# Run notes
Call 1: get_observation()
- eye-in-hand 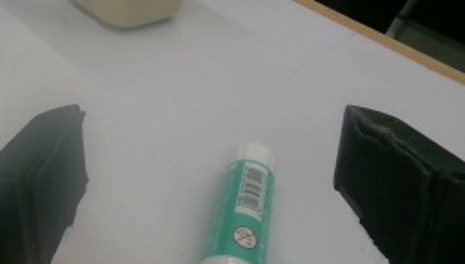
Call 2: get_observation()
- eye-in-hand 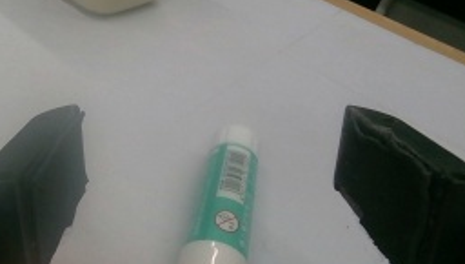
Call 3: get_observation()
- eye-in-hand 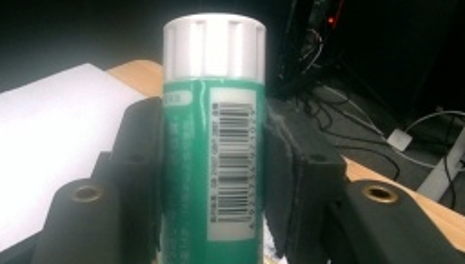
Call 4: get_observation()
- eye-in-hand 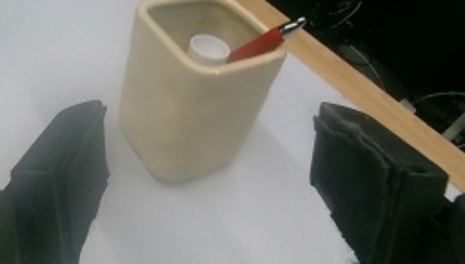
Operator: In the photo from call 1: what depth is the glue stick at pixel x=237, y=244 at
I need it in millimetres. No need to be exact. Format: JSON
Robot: {"answer_mm": 150}
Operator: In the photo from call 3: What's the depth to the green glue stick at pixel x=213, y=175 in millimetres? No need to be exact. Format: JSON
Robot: {"answer_mm": 84}
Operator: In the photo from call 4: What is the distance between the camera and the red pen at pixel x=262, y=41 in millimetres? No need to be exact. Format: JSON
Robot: {"answer_mm": 251}
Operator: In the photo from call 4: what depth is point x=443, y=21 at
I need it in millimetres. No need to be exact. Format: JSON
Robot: {"answer_mm": 1550}
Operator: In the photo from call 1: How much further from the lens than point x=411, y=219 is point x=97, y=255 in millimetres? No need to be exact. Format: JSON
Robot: {"answer_mm": 76}
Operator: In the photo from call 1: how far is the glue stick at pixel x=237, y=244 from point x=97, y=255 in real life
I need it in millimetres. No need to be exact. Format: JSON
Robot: {"answer_mm": 57}
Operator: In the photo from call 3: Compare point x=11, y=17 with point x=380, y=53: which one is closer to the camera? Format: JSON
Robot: {"answer": "point x=11, y=17"}
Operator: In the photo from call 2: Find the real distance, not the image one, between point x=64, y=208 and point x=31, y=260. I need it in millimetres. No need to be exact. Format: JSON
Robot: {"answer_mm": 16}
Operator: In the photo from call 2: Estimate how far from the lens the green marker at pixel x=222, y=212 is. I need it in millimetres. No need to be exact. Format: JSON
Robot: {"answer_mm": 155}
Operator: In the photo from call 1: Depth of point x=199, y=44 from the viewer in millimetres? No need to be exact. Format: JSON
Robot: {"answer_mm": 319}
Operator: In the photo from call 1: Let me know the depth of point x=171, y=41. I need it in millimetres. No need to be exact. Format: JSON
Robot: {"answer_mm": 309}
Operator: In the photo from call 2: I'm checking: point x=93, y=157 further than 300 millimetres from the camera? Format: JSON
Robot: {"answer": false}
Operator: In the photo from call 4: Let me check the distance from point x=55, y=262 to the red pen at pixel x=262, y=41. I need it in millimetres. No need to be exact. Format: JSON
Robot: {"answer_mm": 205}
